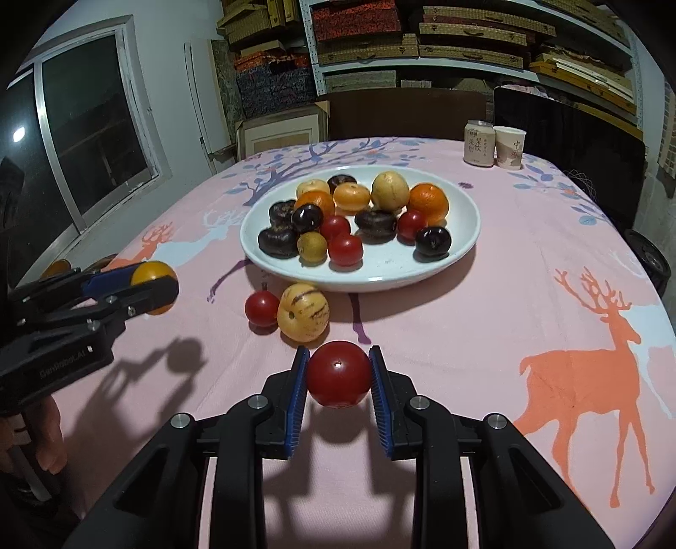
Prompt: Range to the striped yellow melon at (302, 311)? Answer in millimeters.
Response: About 169 mm.

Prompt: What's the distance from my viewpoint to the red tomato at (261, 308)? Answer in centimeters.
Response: About 19.2 cm.

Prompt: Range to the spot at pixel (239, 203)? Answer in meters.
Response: About 0.407 m.

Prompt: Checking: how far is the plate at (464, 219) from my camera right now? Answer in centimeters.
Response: About 24.4 cm.

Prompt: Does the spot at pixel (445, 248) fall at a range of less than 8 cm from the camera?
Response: No.

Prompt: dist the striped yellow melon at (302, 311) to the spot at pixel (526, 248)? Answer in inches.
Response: About 9.5 in.

